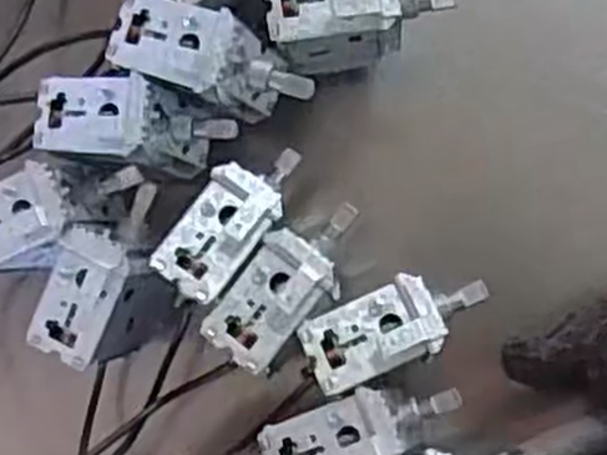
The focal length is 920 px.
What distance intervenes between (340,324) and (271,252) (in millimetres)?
28

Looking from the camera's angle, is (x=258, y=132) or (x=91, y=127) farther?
(x=258, y=132)

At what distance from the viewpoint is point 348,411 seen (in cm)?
25.7

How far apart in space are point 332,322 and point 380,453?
0.125 ft

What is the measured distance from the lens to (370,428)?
0.253 m

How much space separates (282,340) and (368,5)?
0.320 feet

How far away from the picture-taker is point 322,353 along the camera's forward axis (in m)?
0.257

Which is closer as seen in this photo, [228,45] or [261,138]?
[228,45]

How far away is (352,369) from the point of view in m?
0.254

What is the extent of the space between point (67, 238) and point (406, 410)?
0.361ft

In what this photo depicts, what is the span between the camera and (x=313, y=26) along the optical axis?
26.3 centimetres

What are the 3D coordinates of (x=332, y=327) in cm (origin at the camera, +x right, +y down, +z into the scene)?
(0.8, 2.8, 25.8)

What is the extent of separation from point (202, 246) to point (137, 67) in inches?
2.11

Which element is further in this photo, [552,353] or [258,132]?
[258,132]

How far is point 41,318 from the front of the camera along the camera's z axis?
271 millimetres

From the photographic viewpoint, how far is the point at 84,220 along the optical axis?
0.277m

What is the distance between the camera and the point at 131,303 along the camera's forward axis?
0.919 feet

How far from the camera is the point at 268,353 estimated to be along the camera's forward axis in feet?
0.846

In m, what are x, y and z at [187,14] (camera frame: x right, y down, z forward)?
(-0.032, -0.059, 0.258)

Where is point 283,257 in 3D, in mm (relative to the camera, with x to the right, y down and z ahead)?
(-6, 8, 260)

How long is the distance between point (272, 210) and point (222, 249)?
1.8cm
